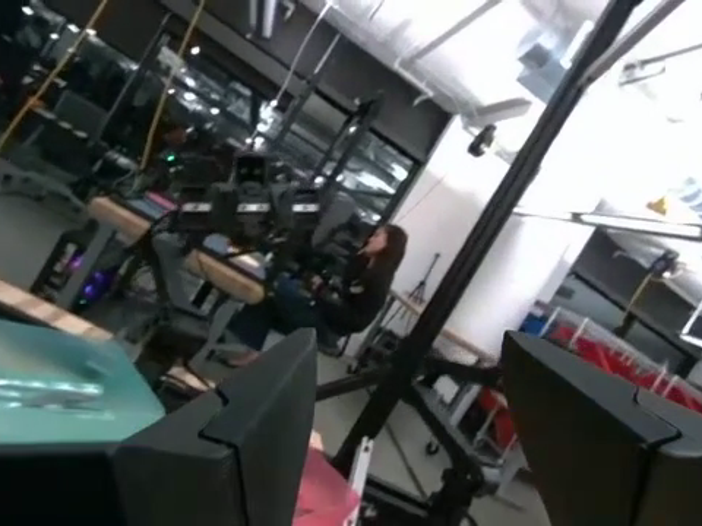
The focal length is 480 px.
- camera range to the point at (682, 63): 2.6 metres
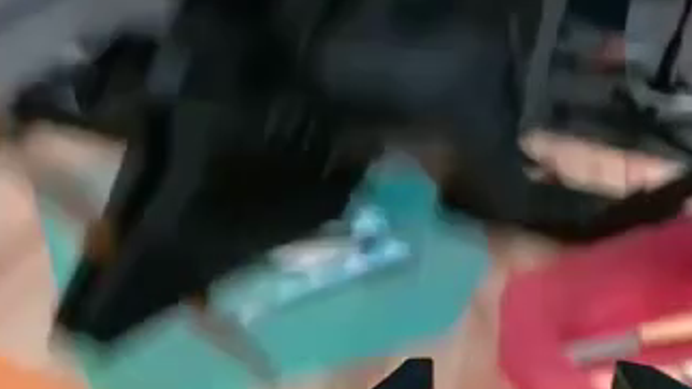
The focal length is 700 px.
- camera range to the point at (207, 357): 0.4 metres
